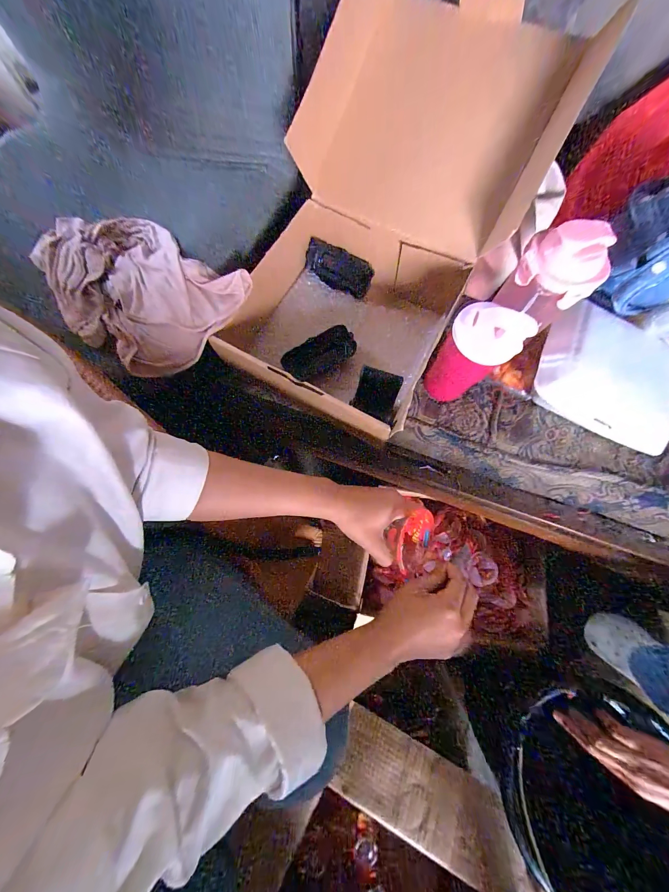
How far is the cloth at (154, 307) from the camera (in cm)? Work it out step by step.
Endpoints: (41, 235), (220, 329)
Actual span: about 25.6 cm
Span in the image = sqrt((220 - 41)^2 + (329 - 235)^2) = 202 px
Focal length: about 300 px
Depth = focal length * actual span / span in the image = 300 * 25.6 / 202 = 38.0 cm
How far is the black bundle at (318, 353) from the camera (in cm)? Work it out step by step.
Endpoints: (284, 371), (352, 332)
Actual span: about 11.8 cm
Span in the image = sqrt((352 - 284)^2 + (371 - 332)^2) = 78 px
Depth = focal length * actual span / span in the image = 300 * 11.8 / 78 = 45.4 cm
